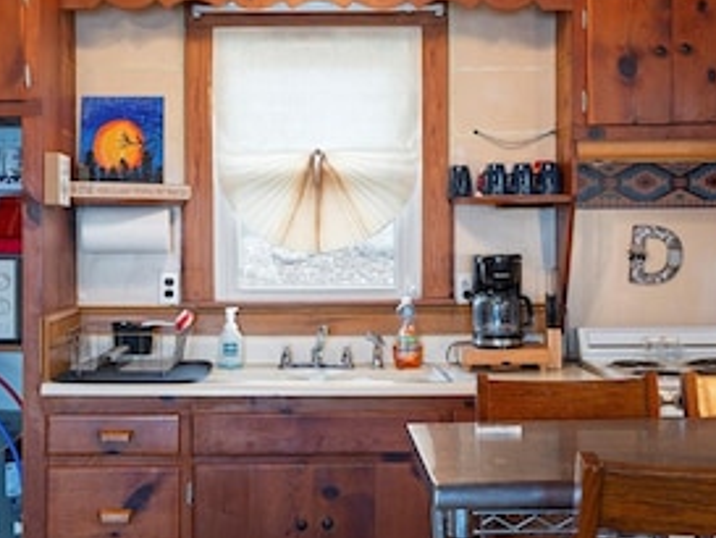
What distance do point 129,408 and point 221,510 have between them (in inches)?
16.9

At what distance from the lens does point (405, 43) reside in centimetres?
375

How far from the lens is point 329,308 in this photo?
12.2ft

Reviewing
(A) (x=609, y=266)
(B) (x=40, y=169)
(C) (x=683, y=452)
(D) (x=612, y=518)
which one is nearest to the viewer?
(D) (x=612, y=518)

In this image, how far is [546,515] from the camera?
158 cm

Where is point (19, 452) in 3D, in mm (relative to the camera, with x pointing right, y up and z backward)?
(-1115, -604, -3299)

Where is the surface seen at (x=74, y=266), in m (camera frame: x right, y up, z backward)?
(-1.04, 0.01, -3.68)

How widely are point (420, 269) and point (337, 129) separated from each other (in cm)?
60

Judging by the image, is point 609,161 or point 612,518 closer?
point 612,518

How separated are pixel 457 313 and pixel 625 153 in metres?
0.83

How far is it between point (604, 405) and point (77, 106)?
2.33 m

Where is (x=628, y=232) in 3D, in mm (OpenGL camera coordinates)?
(1001, 137, -3772)

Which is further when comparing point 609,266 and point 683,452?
point 609,266

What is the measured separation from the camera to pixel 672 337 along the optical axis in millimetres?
3679

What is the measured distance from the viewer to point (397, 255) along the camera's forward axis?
3.77 metres

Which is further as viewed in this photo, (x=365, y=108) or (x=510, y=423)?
(x=365, y=108)

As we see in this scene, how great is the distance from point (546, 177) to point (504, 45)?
55cm

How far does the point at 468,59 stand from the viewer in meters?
3.75

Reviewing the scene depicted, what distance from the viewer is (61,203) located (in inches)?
131

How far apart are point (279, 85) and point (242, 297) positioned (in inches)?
31.5

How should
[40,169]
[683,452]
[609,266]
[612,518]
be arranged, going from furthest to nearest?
[609,266] > [40,169] > [683,452] > [612,518]

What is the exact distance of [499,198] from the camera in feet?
11.7

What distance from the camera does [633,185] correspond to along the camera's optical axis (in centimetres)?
375
